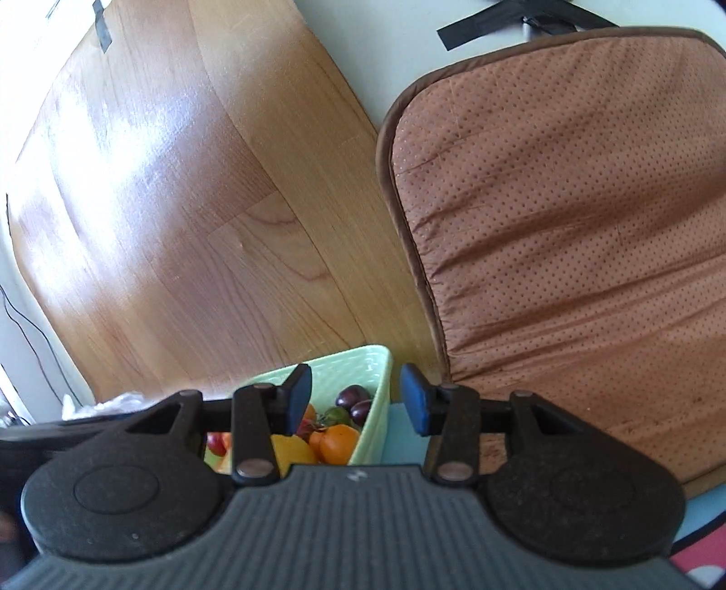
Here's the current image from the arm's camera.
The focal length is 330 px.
Straight-line distance, the bowl at pixel (379,386) to the brown seat cushion at pixel (567,227): 16.9 cm.
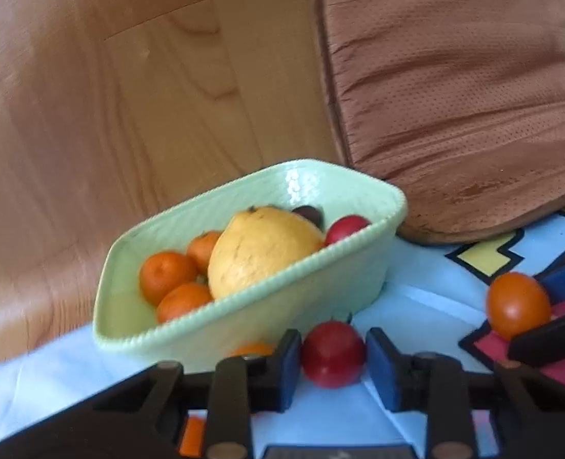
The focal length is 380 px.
Straight-line distance, the spot at (202,259) to the spot at (442,74): 27.0 cm.
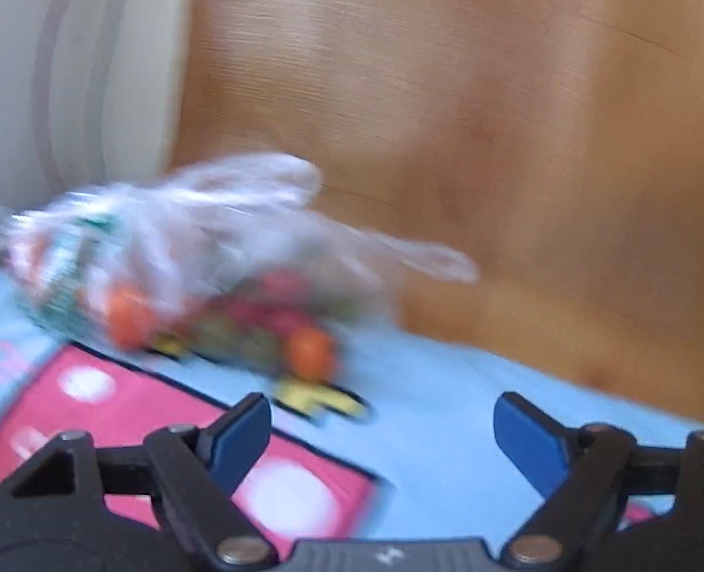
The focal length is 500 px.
Straight-line distance, the spot at (49,192) to the spot at (464,233): 43.7 cm.
